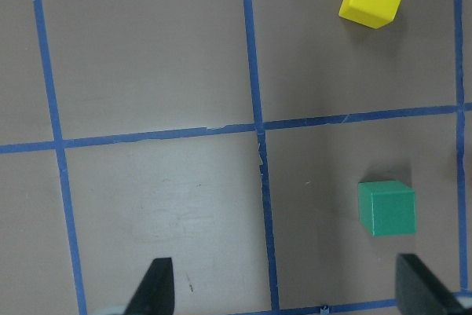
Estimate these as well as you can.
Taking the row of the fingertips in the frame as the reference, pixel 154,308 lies below it.
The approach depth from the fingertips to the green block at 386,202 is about 23 cm.
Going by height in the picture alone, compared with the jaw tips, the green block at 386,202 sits higher.
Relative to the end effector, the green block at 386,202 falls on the right.
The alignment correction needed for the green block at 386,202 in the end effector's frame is 13 cm to the right and 4 cm down.
